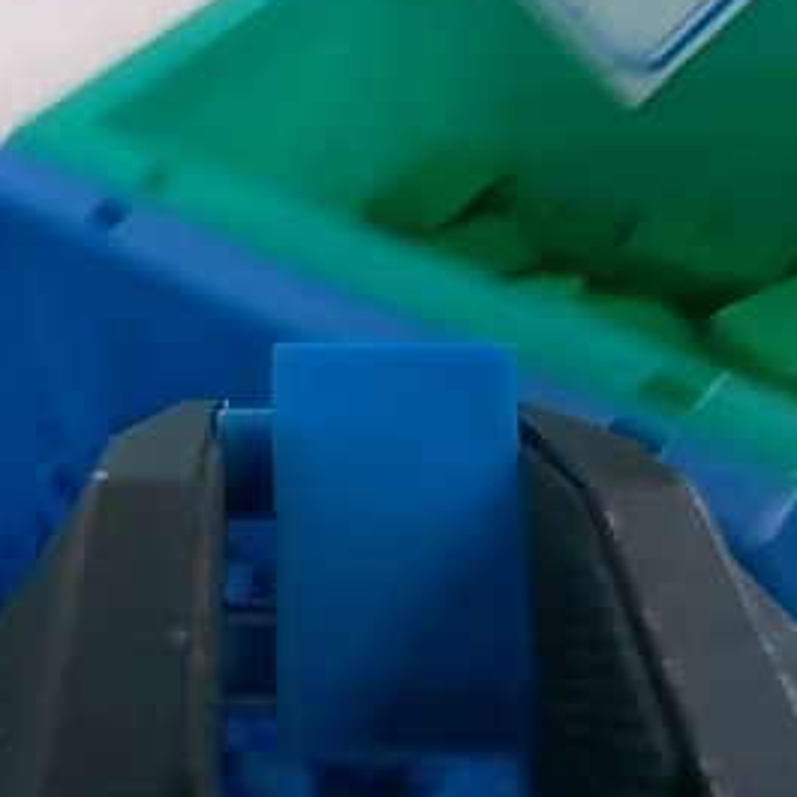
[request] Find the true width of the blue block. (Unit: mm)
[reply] 18 millimetres.
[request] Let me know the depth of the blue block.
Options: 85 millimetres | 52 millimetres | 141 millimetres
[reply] 85 millimetres
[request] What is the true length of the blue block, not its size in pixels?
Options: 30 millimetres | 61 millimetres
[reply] 30 millimetres
